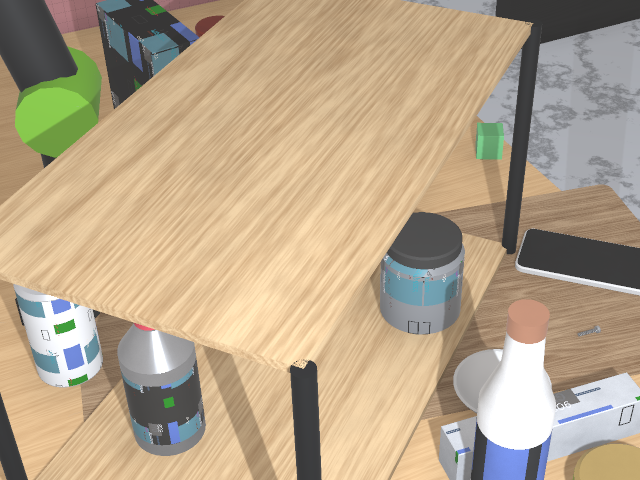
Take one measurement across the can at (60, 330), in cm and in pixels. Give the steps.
Real size ~ 6.5 cm
Edges: (28, 339), (94, 321)
Apparent size = sqrt((94 - 28)**2 + (339 - 321)**2) = 68 px
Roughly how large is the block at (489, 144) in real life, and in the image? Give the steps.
Real size ~ 4.5 cm
Edges: (489, 123), (489, 158)
Apparent size = 158 - 123 = 35 px
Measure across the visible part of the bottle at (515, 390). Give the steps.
Real size ~ 5.5 cm
Edges: (482, 387), (553, 395)
Apparent size = sqrt((553 - 482)**2 + (395 - 387)**2) = 71 px
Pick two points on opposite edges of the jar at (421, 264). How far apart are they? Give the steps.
Real size ~ 12.3 cm
Edges: (416, 333), (426, 212)
Apparent size = sqrt((426 - 416)**2 + (333 - 212)**2) = 121 px
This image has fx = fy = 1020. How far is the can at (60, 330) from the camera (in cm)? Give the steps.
Depth = focal length * real size / apparent size = 1020 * 6.5 / 68 = 97.5 cm
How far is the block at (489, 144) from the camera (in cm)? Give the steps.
Depth = focal length * real size / apparent size = 1020 * 4.5 / 35 = 131.1 cm
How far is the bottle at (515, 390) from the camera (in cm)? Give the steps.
Depth = focal length * real size / apparent size = 1020 * 5.5 / 71 = 79.0 cm
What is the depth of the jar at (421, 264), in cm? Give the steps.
Depth = focal length * real size / apparent size = 1020 * 12.3 / 121 = 103.7 cm
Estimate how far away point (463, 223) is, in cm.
121.2
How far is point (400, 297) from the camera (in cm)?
102.3
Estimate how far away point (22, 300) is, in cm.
95.1
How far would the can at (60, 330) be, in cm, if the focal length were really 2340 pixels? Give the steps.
Depth = focal length * real size / apparent size = 2340 * 6.5 / 68 = 223.7 cm
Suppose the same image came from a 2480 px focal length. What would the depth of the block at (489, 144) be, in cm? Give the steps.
Depth = focal length * real size / apparent size = 2480 * 4.5 / 35 = 318.9 cm
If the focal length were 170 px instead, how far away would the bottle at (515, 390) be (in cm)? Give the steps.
Depth = focal length * real size / apparent size = 170 * 5.5 / 71 = 13.2 cm
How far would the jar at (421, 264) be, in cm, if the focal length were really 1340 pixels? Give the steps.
Depth = focal length * real size / apparent size = 1340 * 12.3 / 121 = 136.2 cm
